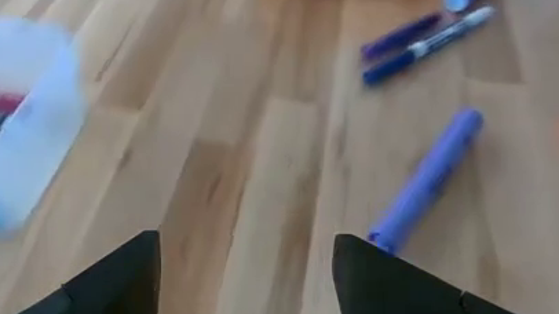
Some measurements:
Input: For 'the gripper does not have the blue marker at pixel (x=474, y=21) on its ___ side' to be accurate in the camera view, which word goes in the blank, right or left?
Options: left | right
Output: left
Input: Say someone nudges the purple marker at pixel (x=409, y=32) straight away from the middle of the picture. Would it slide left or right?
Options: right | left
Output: right
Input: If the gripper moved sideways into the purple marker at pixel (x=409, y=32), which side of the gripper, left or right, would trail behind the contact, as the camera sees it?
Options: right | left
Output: left
